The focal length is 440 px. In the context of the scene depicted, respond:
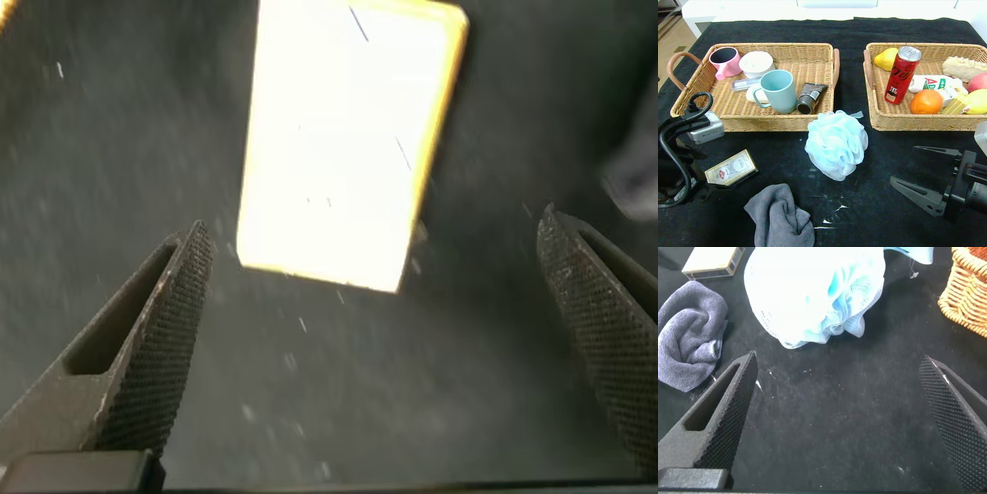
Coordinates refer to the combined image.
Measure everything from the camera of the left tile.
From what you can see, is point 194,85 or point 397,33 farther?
point 194,85

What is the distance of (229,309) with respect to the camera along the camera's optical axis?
0.191 metres

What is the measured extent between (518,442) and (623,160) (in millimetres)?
134

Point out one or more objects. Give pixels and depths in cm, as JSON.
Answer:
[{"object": "gold-edged card box", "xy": [347, 138], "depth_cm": 14.3}]

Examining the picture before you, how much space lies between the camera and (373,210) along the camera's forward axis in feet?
0.499

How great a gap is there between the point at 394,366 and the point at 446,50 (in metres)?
0.129

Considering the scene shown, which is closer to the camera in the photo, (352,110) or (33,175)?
(352,110)

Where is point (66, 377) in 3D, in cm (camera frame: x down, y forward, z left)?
(2.2, 7.4, 4.4)

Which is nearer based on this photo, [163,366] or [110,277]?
[163,366]

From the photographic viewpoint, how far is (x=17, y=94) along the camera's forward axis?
0.165m

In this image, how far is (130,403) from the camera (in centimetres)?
7.6

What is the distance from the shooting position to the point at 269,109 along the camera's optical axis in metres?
0.142

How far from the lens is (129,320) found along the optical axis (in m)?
0.088

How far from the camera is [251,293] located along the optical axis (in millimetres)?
187

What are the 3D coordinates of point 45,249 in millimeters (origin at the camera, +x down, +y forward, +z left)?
(1, 189, 120)

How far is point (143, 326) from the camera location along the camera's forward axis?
0.274ft

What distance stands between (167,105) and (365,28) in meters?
0.077

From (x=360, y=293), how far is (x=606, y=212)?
9.8 cm
